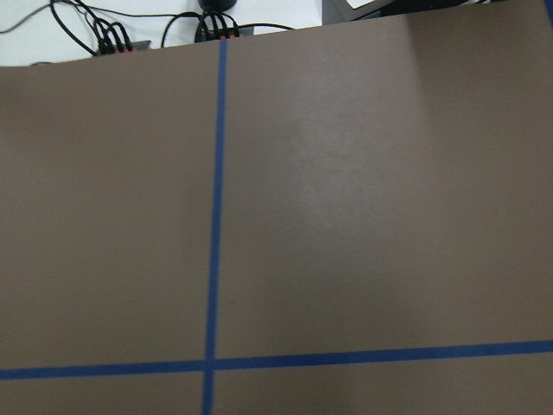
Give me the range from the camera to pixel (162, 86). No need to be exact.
Close to 50 centimeters.
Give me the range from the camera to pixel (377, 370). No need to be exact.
Close to 36 centimeters.
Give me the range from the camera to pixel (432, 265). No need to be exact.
Close to 39 centimeters.
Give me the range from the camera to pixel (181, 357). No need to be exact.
Close to 38 centimeters.
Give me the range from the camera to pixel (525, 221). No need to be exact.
Close to 39 centimeters.
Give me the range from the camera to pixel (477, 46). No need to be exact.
Close to 47 centimeters.
